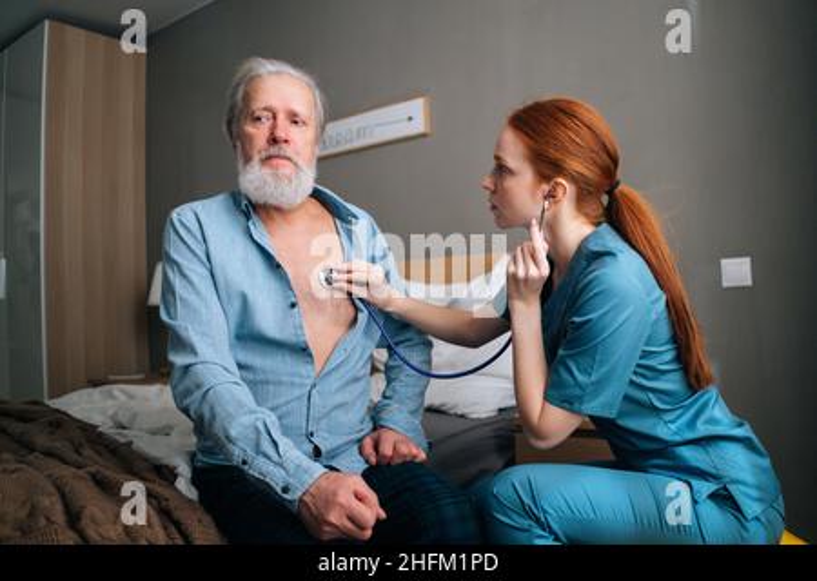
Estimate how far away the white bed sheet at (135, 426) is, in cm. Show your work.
Edge pixels: (48, 401), (196, 500)
True span ≈ 43.9 cm
Span in the image = √((196 − 48)² + (500 − 401)²) = 178 px
Focal length ≈ 610 px
Distance = focal length × true span / span in the image = 610 × 43.9 / 178 = 150.4 cm
